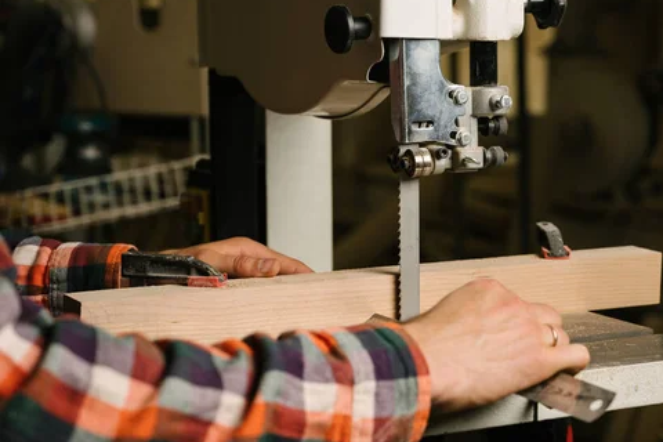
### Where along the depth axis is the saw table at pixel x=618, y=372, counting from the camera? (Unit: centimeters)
roughly 137.8 cm

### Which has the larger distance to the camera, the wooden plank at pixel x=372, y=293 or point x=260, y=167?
point x=260, y=167

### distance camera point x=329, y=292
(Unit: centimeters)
roughly 149.4 cm

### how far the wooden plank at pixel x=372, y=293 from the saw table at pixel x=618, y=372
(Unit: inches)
roughly 9.9 in

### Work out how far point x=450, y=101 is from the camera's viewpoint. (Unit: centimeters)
roughly 141.6 cm

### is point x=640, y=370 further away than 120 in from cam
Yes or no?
no

